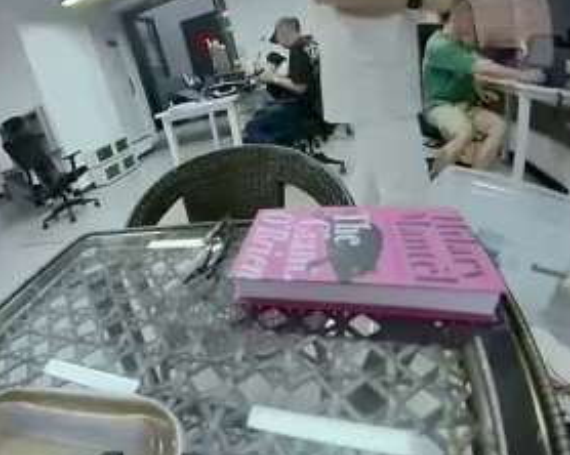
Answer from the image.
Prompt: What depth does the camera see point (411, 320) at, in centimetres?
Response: 28.2 cm

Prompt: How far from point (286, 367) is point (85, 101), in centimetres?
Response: 466.1 cm

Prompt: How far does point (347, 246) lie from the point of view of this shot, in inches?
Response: 12.7 in

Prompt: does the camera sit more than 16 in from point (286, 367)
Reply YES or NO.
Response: NO

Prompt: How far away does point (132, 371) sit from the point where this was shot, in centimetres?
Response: 22.9 cm

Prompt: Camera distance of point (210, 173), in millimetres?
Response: 857 mm

